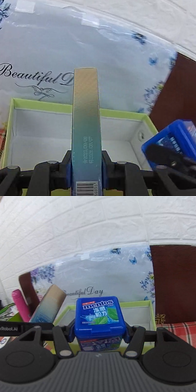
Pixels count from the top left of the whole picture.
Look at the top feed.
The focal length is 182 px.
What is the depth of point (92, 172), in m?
0.107
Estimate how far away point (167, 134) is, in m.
0.173
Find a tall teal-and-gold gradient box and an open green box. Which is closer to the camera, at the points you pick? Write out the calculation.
Tall teal-and-gold gradient box: pixel (86, 125), depth ≈ 12.6 cm
Open green box: pixel (8, 130), depth ≈ 24.2 cm
Depths: 12.6 < 24.2
Answer: tall teal-and-gold gradient box
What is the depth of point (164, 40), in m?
0.328
